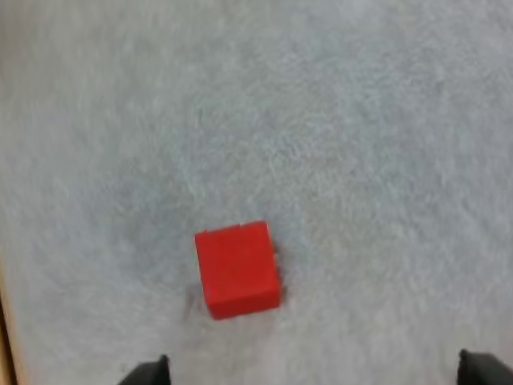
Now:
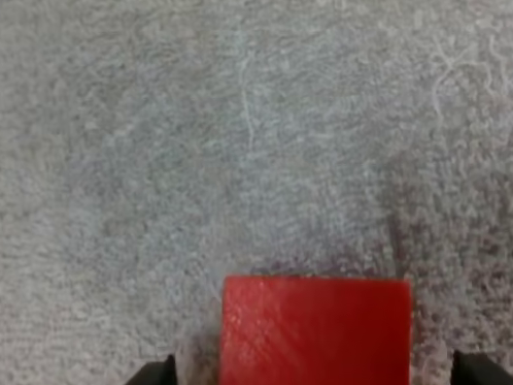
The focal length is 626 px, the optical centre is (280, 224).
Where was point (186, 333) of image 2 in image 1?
[183, 288]
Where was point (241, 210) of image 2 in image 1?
[197, 229]
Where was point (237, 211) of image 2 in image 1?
[195, 230]
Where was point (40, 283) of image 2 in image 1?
[110, 282]
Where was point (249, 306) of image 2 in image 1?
[206, 242]
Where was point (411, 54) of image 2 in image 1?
[258, 150]
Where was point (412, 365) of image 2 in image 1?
[287, 276]
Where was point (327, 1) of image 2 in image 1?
[217, 137]
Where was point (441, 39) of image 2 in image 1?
[269, 142]
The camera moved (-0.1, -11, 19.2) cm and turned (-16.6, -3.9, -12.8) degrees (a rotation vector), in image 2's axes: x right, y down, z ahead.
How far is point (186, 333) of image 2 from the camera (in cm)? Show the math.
Same point in image 1: (183, 288)
Lens distortion: small
With the camera's turn undone = (183, 288) rotated by (16.6, 3.9, 12.8) degrees = (234, 88)
Shift in y = 88 - 333 = -245 px
Pixels from centre = 88 - 224 = -136 px
Depth = (focal length * move down - pixels from centre * move ahead) / shift = (626 * (-11) - (-136) * 19.2) / (-245) = (-6886 - (-2611.2)) / (-245) = -4274.8 / (-245) = 17.4 cm
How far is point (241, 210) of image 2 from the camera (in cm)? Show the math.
Same point in image 1: (197, 229)
Lens distortion: small
With the camera's turn undone = (197, 229) rotated by (16.6, 3.9, 12.8) degrees = (259, 30)
Shift in y = 30 - 210 = -180 px
Pixels from centre = 30 - 224 = -194 px
Depth = (focal length * move down - pixels from centre * move ahead) / shift = (626 * (-11) - (-194) * 19.2) / (-180) = (-6886 - (-3724.8)) / (-180) = -3161.2 / (-180) = 17.6 cm
